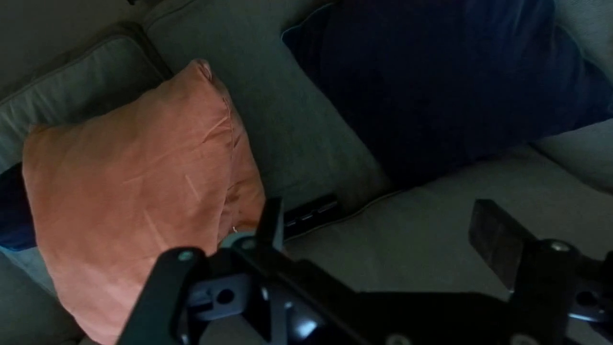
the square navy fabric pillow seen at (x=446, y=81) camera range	53 cm
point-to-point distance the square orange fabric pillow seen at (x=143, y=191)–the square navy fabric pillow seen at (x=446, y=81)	46 cm
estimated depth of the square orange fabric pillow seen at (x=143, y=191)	46 cm
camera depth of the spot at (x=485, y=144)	57 cm
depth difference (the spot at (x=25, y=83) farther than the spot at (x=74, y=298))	22 cm
